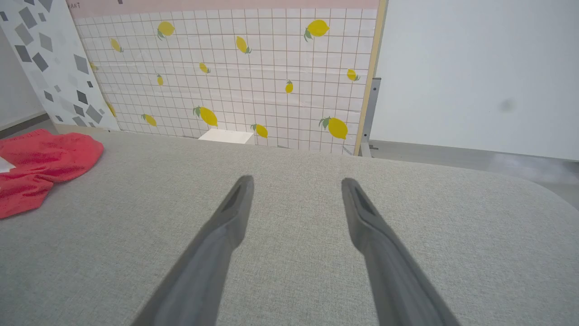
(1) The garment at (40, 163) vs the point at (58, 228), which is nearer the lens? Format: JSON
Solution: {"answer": "point at (58, 228)"}
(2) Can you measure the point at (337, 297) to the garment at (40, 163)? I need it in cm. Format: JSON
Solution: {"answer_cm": 51.1}
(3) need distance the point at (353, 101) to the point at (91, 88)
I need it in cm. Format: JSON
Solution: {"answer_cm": 130.6}
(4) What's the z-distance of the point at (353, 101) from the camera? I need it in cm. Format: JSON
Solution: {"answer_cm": 85.8}
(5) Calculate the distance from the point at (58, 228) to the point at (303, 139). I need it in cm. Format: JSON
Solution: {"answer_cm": 82.6}
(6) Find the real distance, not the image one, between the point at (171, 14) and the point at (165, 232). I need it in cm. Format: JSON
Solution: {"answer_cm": 90.7}
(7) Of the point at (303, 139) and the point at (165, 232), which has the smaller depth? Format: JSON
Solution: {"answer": "point at (165, 232)"}
